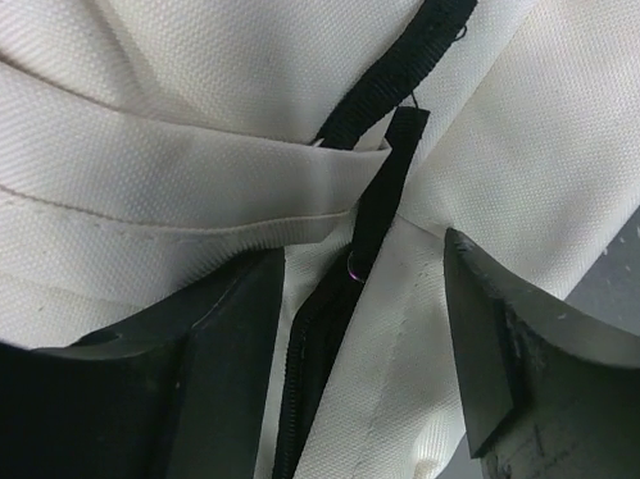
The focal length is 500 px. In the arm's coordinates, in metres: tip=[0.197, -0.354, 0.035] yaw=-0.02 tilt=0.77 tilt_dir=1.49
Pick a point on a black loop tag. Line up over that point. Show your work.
Black loop tag: pixel (398, 58)
Going straight down, the gripper lands at: (361, 244)
Gap right in the image: about 0.008 m
Gap up in the image: about 0.052 m
Image right, in the arm's axes = (cos(yaw), sin(yaw)) = (cos(-0.02), sin(-0.02)) = (1.000, -0.020)
Image up, in the arm's axes = (-sin(yaw), cos(yaw)) = (0.020, 1.000)
Move = gap right * image right + gap up * image up = 0.008 * (1.000, -0.020) + 0.052 * (0.020, 1.000) = (0.009, 0.052) m
Goal = tip + move = (0.197, -0.354) + (0.009, 0.052) = (0.206, -0.302) m
Length of the move = sqrt(0.009^2 + 0.052^2) = 0.053 m
Lined up before moving (within 0.02 m)? 0.053 >= 0.02, so no
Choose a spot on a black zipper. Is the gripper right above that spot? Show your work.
Black zipper: pixel (312, 365)
Going straight down, the gripper lands at: (361, 244)
Gap right in the image: about -0.015 m
Gap up in the image: about -0.037 m
Image right, in the arm's axes = (cos(yaw), sin(yaw)) = (cos(-0.02), sin(-0.02)) = (1.000, -0.020)
Image up, in the arm's axes = (-sin(yaw), cos(yaw)) = (0.020, 1.000)
Move = gap right * image right + gap up * image up = -0.015 * (1.000, -0.020) + (-0.037) * (0.020, 1.000) = (-0.016, -0.037) m
Goal = tip + move = (0.197, -0.354) + (-0.016, -0.037) = (0.181, -0.391) m
Length of the move = sqrt((-0.016)^2 + (-0.037)^2) = 0.040 m
Lined up (within 0.02 m)? 0.040 >= 0.02, so no
